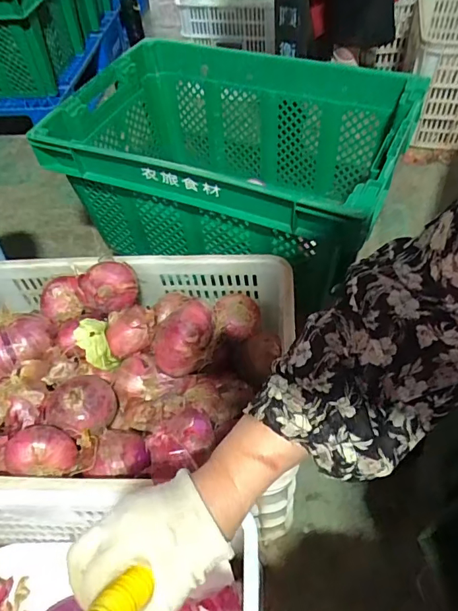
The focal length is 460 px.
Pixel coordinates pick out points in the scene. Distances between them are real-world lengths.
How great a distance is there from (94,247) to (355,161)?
2.242ft

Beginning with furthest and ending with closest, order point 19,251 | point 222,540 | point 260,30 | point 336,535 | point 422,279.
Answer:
point 260,30 → point 19,251 → point 336,535 → point 422,279 → point 222,540

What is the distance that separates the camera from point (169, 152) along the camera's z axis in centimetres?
115.2

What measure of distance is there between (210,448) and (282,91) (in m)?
0.728

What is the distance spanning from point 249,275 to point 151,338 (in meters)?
0.191

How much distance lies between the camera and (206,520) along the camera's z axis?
0.999 feet

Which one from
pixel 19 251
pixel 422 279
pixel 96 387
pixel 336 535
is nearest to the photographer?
pixel 422 279

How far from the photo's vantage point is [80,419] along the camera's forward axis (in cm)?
60.0

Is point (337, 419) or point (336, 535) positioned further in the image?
point (336, 535)

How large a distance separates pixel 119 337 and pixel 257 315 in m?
0.220

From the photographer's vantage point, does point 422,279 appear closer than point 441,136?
Yes

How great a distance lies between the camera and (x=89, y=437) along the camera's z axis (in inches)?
23.09

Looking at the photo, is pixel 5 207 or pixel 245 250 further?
pixel 5 207

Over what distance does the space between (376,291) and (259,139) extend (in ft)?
2.556

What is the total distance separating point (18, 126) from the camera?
1.588 meters

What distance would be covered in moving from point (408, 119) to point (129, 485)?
67.7cm

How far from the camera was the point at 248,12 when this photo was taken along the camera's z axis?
150.9 centimetres

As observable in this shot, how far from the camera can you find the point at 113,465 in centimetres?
56.3

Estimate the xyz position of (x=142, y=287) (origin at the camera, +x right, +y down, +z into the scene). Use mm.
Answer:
(-146, -31, 780)

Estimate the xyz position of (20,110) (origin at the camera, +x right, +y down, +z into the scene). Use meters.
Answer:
(-0.695, -0.649, 1.529)

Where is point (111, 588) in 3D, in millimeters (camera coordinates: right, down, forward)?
(-73, 176, 286)

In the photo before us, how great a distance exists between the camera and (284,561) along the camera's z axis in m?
0.718

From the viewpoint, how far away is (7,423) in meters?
0.597
